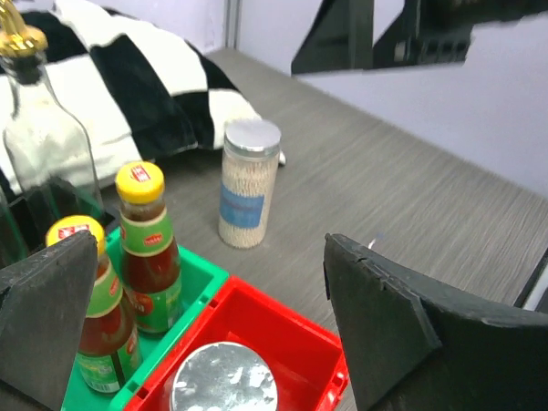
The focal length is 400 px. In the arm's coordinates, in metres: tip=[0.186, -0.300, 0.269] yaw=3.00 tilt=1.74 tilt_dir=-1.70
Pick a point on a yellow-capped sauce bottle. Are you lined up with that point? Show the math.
Yellow-capped sauce bottle: pixel (108, 351)
Spot straight below the gripper: (203, 370)
Offset right in the image ≈ -0.069 m
Offset up in the image ≈ 0.043 m
Image right, in the arm's axes = (cos(yaw), sin(yaw)) = (cos(3.00), sin(3.00)) = (-0.990, 0.141)
Image up, in the arm's axes = (-sin(yaw), cos(yaw)) = (-0.141, -0.990)
Move = offset right · image right + offset up · image up = -0.069 · (-0.990, 0.141) + 0.043 · (-0.141, -0.990) = (0.062, -0.052) m
New position = tip + move = (0.186, -0.300) + (0.062, -0.052) = (0.248, -0.352) m
Distance to move = √(0.062² + (-0.052)²) = 0.081 m
Lined up (within 0.02 m)? 0.081 ≥ 0.02, so no
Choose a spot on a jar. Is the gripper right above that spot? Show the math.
Jar: pixel (150, 269)
Spot straight below the gripper: (203, 370)
Offset right in the image ≈ -0.043 m
Offset up in the image ≈ 0.097 m
Image right, in the arm's axes = (cos(yaw), sin(yaw)) = (cos(3.00), sin(3.00)) = (-0.990, 0.141)
Image up, in the arm's axes = (-sin(yaw), cos(yaw)) = (-0.141, -0.990)
Move = offset right · image right + offset up · image up = -0.043 · (-0.990, 0.141) + 0.097 · (-0.141, -0.990) = (0.029, -0.102) m
New position = tip + move = (0.186, -0.300) + (0.029, -0.102) = (0.215, -0.402) m
Distance to move = √(0.029² + (-0.102)²) = 0.106 m
Lined up (within 0.02 m)? 0.106 ≥ 0.02, so no
